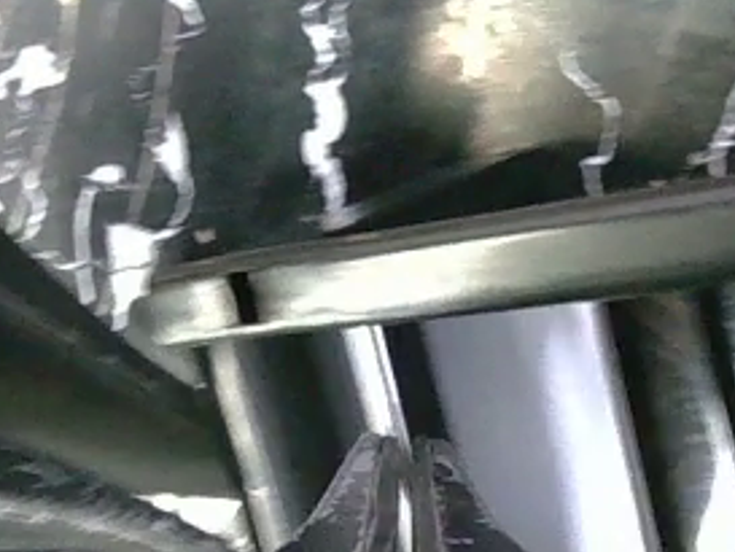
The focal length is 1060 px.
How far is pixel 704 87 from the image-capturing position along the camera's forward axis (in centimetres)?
17.2

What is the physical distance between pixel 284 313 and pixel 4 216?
0.153 m

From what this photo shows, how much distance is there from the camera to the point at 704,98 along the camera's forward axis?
0.566 ft

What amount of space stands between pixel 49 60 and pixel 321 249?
139 mm

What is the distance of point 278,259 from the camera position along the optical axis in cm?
13.1

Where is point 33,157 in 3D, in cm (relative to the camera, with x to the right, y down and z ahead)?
(-7.8, -2.7, 25.2)

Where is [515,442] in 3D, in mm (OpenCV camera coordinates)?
(26, 29, 182)

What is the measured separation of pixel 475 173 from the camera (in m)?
0.193

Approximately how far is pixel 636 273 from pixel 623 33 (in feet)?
0.269

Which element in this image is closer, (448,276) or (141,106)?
(448,276)

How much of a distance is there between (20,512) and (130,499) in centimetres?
1.8

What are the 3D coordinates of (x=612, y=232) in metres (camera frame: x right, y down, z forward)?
(0.025, -0.004, 0.106)

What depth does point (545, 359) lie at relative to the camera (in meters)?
0.177

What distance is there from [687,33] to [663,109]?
13 mm

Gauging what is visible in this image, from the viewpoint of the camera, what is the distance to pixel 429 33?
0.194m

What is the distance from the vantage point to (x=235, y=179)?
225 mm

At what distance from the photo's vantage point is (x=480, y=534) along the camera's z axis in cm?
10.3

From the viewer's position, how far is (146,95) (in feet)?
0.757

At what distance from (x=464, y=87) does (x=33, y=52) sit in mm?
107
